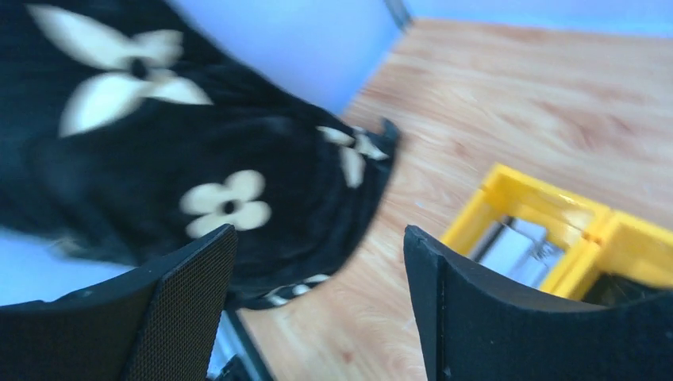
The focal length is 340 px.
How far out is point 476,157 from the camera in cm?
50.5

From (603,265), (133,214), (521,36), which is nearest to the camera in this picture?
(603,265)

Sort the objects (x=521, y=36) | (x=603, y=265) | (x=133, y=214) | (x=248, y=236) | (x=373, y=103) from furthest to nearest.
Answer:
(x=373, y=103), (x=521, y=36), (x=248, y=236), (x=133, y=214), (x=603, y=265)

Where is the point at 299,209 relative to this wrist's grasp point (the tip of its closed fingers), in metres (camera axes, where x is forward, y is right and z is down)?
(0.344, -0.043, 0.010)

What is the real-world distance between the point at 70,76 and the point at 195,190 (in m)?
0.165

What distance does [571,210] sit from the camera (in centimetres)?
35.3

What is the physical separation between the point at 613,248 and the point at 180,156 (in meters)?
0.456

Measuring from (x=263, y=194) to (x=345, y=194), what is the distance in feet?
0.437

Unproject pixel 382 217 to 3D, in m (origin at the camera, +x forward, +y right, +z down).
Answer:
(0.555, 0.079, 0.046)

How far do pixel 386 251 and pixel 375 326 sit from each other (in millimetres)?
110

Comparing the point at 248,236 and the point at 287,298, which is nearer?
the point at 248,236

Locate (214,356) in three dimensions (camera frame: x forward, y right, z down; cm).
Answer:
(61.8, -21.6, 30.6)

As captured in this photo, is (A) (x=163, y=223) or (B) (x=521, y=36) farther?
(B) (x=521, y=36)

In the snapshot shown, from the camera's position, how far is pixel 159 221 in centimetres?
41.7

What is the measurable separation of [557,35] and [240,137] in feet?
1.633

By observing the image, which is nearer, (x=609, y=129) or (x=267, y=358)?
(x=609, y=129)

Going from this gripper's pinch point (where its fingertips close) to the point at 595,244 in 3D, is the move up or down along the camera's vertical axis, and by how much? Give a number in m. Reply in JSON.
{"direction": "down", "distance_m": 0.032}

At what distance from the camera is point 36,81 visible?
1.014ft

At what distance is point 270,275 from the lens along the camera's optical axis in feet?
1.731

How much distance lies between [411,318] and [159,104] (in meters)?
0.405

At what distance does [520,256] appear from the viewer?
399 millimetres

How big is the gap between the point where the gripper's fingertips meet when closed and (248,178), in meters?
0.313

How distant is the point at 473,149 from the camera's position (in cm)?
51.4

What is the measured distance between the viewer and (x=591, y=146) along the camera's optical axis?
421 millimetres

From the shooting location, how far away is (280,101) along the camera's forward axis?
0.503 meters

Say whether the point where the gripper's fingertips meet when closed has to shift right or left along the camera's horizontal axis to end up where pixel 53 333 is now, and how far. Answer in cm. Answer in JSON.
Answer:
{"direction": "left", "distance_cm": 3.7}

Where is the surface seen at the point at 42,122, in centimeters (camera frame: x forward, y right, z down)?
(31.8, -27.3, -6.2)
